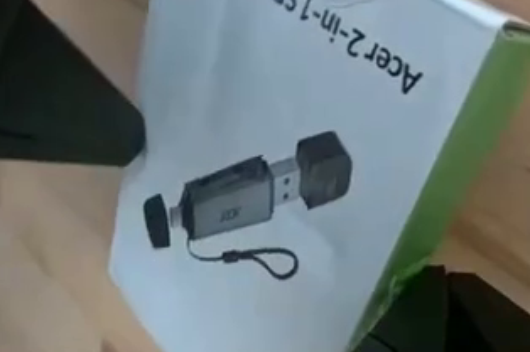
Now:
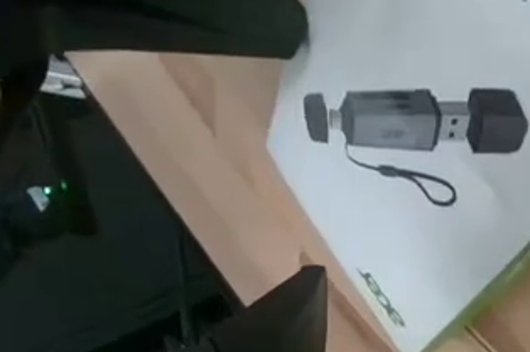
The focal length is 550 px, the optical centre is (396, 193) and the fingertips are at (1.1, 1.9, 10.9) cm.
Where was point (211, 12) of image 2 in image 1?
[49, 127]
